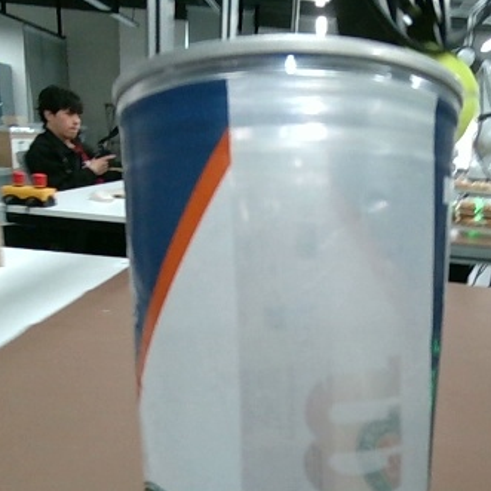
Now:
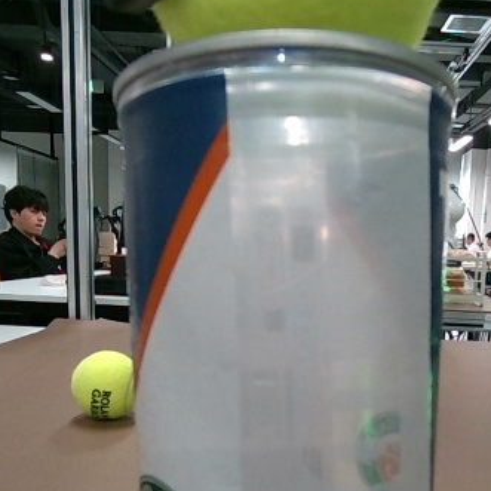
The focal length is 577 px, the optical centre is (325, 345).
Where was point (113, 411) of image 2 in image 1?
hidden
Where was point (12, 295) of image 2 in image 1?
[69, 213]
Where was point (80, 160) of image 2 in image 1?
hidden
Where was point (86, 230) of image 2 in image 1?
hidden
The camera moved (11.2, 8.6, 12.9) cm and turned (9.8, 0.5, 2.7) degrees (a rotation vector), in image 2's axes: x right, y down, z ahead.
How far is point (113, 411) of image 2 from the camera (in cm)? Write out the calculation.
In image 1: hidden, so can't triangulate
Estimated depth ≈ 56.0 cm
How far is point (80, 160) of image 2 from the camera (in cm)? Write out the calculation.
In image 1: hidden, so can't triangulate
Estimated depth ≈ 111.8 cm
